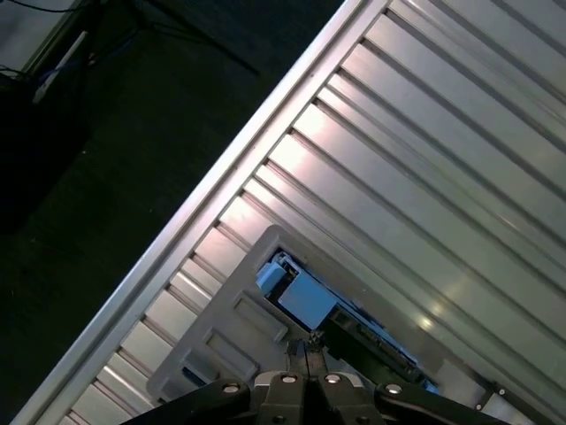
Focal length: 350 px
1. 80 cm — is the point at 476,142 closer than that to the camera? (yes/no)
Yes.
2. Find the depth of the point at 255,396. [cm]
11.1 cm.
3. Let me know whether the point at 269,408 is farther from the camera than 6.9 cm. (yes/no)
Yes.
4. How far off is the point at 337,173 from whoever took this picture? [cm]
35.3 cm.
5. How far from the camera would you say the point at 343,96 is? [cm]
35.6 cm.
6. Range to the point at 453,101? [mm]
354 mm.
